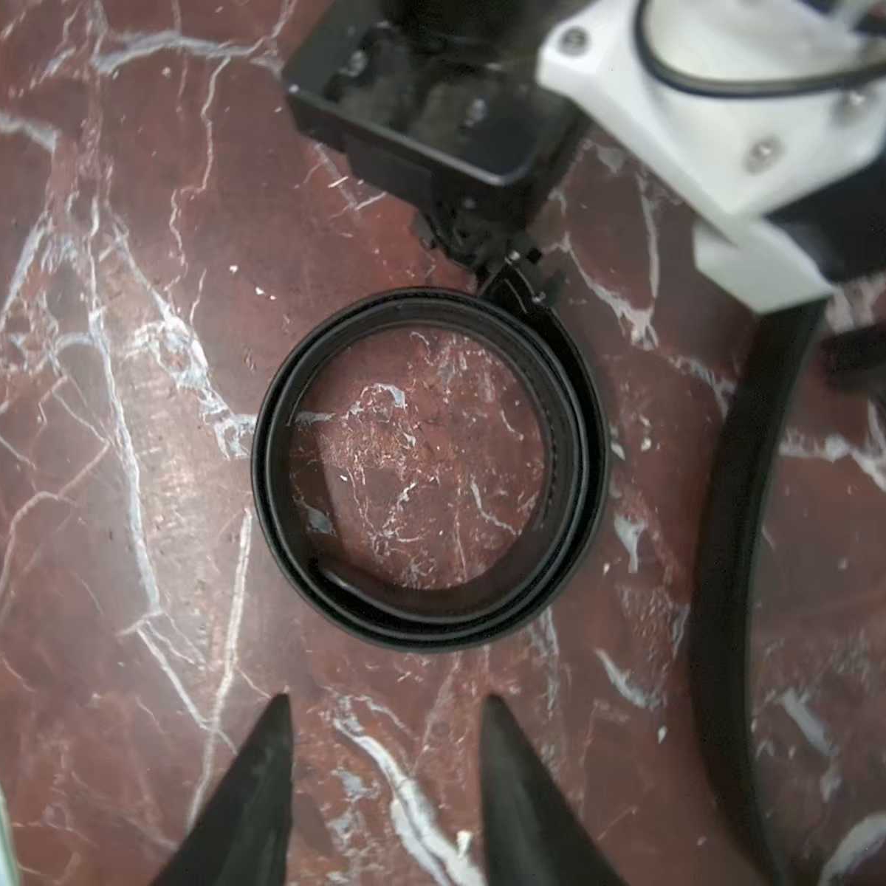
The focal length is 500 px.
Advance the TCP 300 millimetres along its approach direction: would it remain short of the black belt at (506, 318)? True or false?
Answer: False
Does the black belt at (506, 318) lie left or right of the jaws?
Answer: Right
